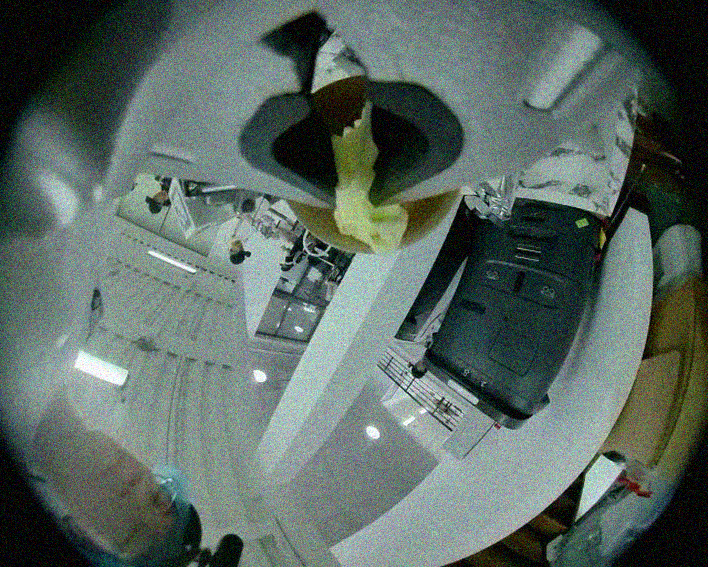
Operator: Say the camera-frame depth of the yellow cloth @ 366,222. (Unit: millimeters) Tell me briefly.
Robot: Maybe 104 mm.
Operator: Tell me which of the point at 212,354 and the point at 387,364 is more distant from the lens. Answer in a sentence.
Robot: The point at 387,364 is further.
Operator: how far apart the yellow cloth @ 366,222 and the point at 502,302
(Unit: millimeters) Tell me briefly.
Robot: Somewhere around 697 mm.
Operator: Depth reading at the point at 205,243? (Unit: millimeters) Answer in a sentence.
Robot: The depth is 3623 mm.
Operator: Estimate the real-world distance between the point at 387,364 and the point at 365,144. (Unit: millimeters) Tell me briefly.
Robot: ~6429 mm
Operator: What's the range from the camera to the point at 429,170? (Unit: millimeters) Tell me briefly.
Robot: Looks like 61 mm.
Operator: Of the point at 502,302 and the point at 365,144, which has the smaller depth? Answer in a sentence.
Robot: Pretty sure it's the point at 365,144.
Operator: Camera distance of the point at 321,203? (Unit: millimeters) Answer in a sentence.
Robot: It's roughly 96 mm from the lens.
